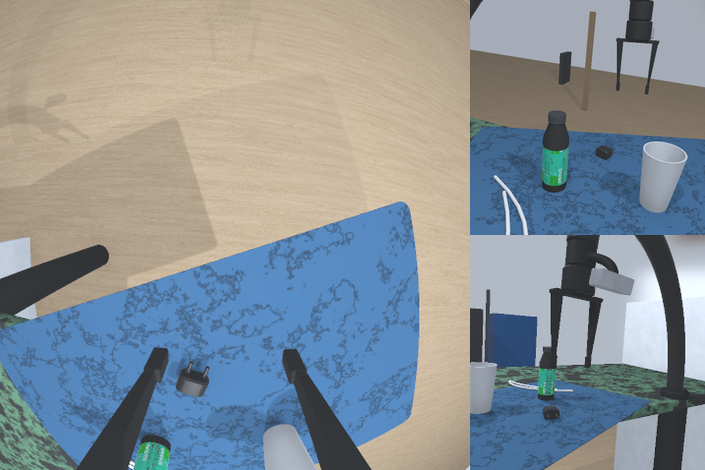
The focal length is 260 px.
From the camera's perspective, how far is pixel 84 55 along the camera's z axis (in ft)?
2.814

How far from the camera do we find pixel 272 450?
0.239 meters

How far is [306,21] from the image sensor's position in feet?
3.010

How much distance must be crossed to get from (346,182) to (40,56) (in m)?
1.637

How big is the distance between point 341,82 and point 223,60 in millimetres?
527

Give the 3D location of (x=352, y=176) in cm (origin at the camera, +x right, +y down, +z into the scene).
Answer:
(49.8, -25.7, 100.3)

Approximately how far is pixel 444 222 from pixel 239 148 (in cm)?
114.5

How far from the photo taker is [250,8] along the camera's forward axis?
894 mm

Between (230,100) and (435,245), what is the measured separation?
1.226m

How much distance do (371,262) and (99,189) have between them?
39.08 inches

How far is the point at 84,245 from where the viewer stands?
0.947m

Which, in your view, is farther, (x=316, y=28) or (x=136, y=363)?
(x=316, y=28)

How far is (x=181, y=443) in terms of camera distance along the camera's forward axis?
0.906 ft

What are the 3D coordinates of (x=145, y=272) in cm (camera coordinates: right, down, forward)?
(-36.1, 15.0, 97.8)

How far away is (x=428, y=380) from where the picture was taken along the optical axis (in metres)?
1.177

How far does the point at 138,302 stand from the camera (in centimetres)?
25.3

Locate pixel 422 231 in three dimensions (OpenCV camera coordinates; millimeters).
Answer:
(941, -37, 1057)

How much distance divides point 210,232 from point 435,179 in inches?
46.59

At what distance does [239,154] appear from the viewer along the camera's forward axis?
963mm
